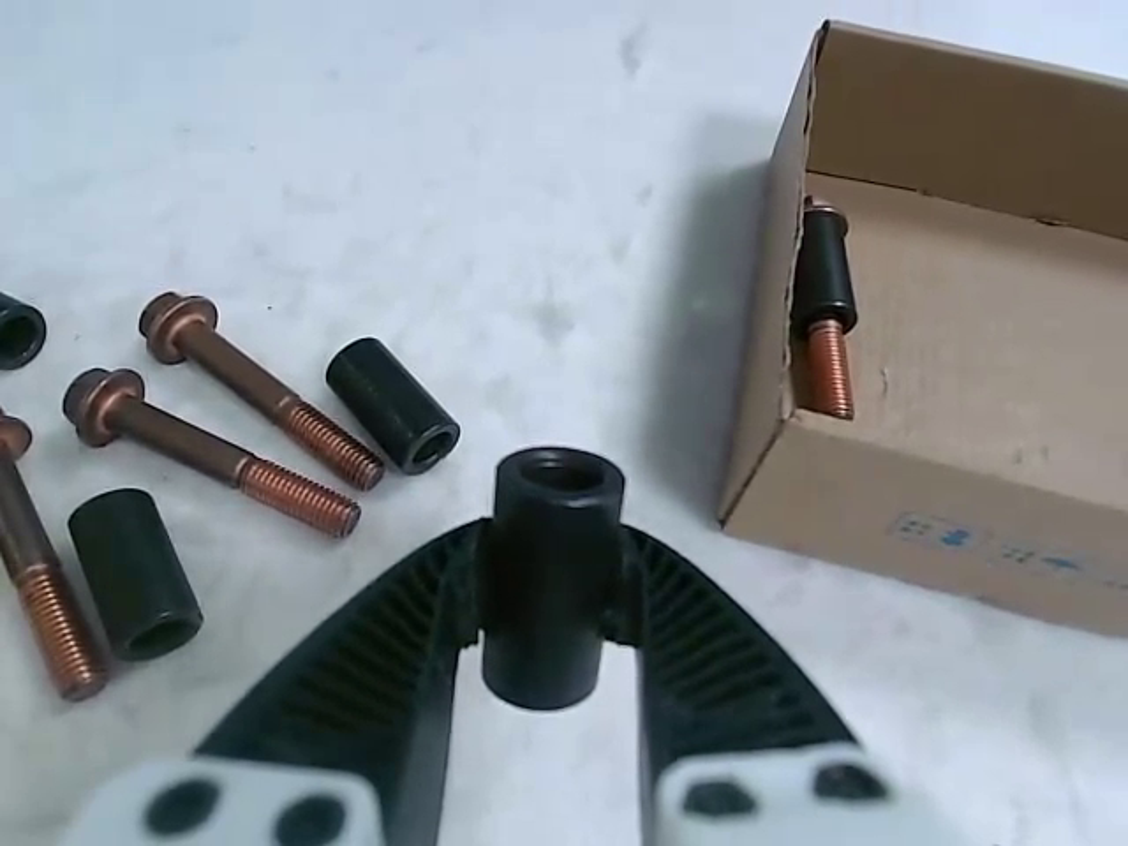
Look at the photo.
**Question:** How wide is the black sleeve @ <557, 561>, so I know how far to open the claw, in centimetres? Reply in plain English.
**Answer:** A gripper closing on the black sleeve @ <557, 561> needs an opening of about 2.4 centimetres.

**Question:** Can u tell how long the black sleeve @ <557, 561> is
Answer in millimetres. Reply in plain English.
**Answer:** The estimate for the length of the black sleeve @ <557, 561> is 40 millimetres.

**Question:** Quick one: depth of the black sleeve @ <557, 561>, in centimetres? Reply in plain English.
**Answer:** From the lens, the black sleeve @ <557, 561> is about 11.3 centimetres away.

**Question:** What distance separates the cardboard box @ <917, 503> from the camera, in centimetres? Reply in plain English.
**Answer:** The cardboard box @ <917, 503> has a depth from the camera of 14.7 centimetres.

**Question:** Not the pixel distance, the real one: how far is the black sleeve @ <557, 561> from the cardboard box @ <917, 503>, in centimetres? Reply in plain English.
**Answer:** Measured in 3D, the distance from the black sleeve @ <557, 561> to the cardboard box @ <917, 503> is 7.4 centimetres.

